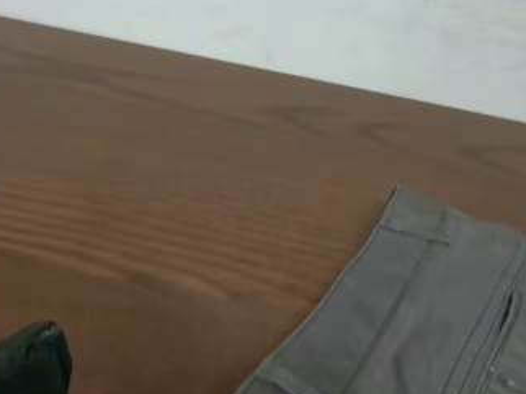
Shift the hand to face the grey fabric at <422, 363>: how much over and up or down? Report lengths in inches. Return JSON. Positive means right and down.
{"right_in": 2.3, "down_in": 6.6}

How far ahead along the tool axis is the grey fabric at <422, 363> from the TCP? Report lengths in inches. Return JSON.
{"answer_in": 6.0}

